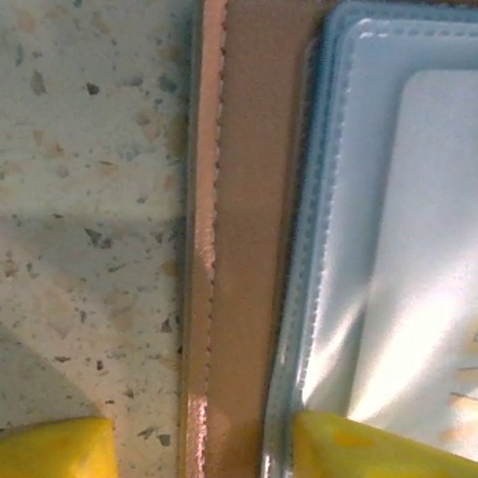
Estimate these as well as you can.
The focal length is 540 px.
Operator: how far left-right is the card holder @ column 236, row 242 relative to the hand
Robot: 0.005 m right.
